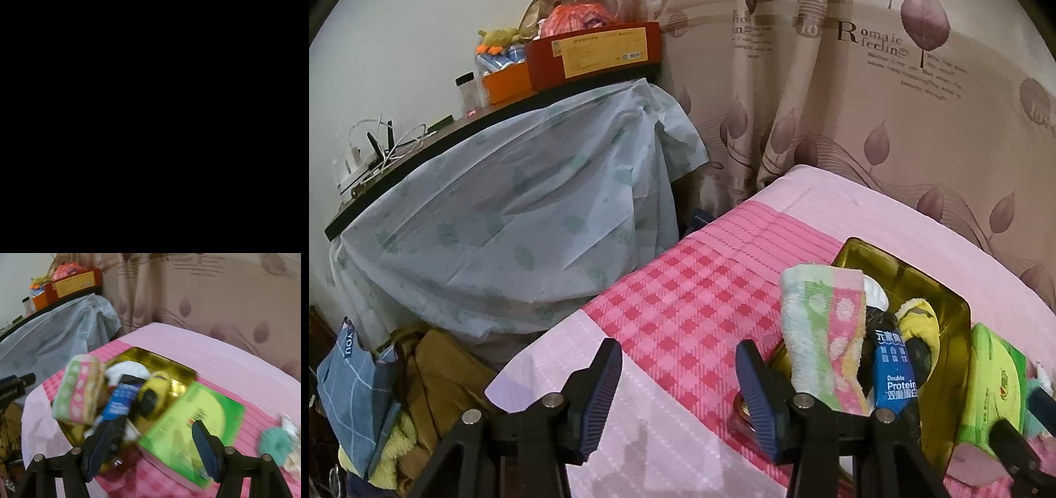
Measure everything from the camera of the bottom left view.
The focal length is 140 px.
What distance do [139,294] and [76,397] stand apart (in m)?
0.445

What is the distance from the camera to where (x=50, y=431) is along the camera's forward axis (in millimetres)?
208

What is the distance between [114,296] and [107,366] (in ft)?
1.987

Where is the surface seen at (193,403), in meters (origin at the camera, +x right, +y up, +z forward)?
(0.056, -0.034, 0.171)

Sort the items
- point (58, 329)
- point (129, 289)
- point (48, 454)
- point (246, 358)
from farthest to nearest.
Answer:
point (58, 329), point (129, 289), point (246, 358), point (48, 454)

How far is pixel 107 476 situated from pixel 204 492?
0.446ft

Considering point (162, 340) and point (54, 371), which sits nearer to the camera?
point (162, 340)

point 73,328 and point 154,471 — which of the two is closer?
point 154,471

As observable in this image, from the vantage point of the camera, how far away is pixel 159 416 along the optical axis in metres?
0.230

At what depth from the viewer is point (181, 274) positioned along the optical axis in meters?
0.386

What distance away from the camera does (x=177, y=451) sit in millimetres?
125

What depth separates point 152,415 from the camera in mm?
225

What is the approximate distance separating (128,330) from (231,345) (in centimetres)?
44.9

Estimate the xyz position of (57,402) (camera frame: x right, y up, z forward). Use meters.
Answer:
(-0.139, -0.038, 0.174)

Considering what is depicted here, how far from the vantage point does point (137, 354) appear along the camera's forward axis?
328mm

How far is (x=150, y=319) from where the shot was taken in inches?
23.51

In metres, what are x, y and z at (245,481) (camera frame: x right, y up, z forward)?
(0.136, -0.149, 0.122)

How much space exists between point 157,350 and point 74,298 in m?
0.615

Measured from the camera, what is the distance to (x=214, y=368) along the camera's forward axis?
0.325 m

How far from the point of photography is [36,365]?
0.585 m

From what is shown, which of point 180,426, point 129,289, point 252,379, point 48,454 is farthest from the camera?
point 129,289

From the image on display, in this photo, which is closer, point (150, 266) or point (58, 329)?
point (150, 266)

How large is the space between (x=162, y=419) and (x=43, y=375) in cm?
76.9
